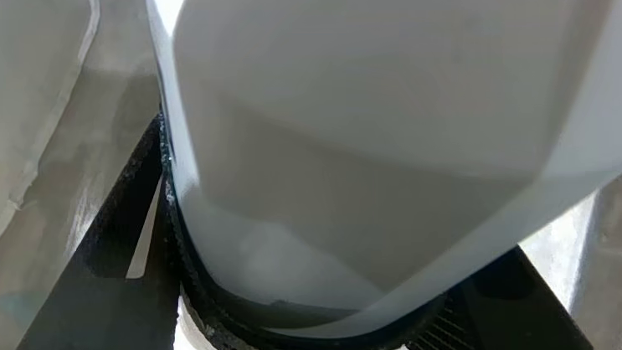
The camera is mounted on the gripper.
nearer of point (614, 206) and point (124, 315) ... Point (124, 315)
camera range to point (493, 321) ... 0.080 m
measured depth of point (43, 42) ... 0.290 m
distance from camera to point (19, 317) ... 0.278 m
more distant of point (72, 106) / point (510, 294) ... Point (72, 106)
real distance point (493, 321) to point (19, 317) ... 0.276 m
